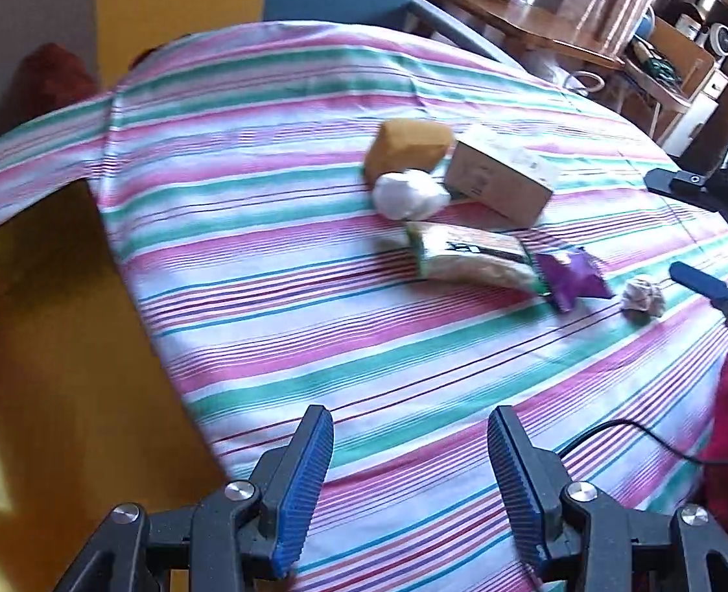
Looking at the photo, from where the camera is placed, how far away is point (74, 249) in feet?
0.801

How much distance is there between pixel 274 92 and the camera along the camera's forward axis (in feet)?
1.267

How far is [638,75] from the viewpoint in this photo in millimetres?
1221

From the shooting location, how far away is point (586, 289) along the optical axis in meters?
0.291

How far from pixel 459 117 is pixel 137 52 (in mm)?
726

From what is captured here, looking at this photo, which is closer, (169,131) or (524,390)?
(524,390)

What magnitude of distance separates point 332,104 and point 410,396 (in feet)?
1.061

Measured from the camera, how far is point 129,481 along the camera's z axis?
0.570 ft

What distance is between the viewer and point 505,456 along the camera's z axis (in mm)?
94

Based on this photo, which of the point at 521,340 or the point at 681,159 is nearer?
the point at 521,340

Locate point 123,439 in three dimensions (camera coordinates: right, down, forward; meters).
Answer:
(-0.139, 0.078, 0.186)

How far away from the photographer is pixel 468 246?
0.914ft

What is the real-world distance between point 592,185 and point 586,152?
3.40 inches

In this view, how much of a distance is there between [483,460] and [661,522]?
16.1 centimetres

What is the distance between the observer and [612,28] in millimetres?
1114

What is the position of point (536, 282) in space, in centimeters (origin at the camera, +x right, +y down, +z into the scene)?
(13.0, -1.1, 28.3)

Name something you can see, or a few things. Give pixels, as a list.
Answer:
- gold tray (61, 310)

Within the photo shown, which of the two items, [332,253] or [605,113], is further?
[605,113]
